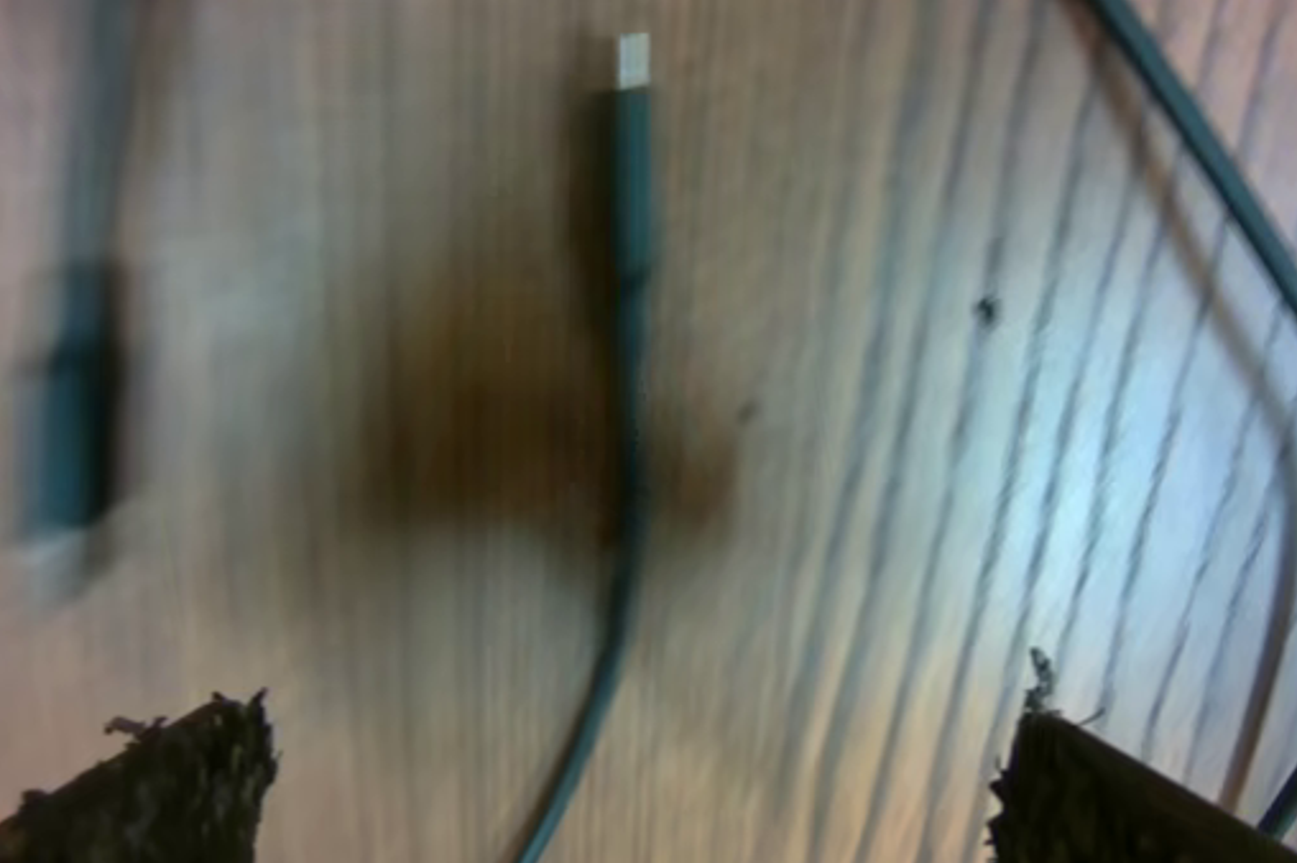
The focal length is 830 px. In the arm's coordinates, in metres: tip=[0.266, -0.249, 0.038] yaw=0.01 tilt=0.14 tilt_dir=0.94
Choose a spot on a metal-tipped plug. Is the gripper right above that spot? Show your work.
Metal-tipped plug: at (631, 65)
Going straight down, the gripper lands at: (622, 579)
Gap right in the image ~ 0.002 m
Gap up in the image ~ 0.077 m
Image right, in the arm's axes = (cos(yaw), sin(yaw)) = (cos(0.01), sin(0.01)) = (1.000, 0.010)
Image up, in the arm's axes = (-sin(yaw), cos(yaw)) = (-0.010, 1.000)
Move = gap right * image right + gap up * image up = 0.002 * (1.000, 0.010) + 0.077 * (-0.010, 1.000) = (0.001, 0.077) m
Goal = tip + move = (0.266, -0.249) + (0.001, 0.077) = (0.267, -0.172) m
Distance to move = sqrt(0.001**2 + 0.077**2) = 0.077 m
Lined up (within 0.02 m)? 0.077 >= 0.02, so no
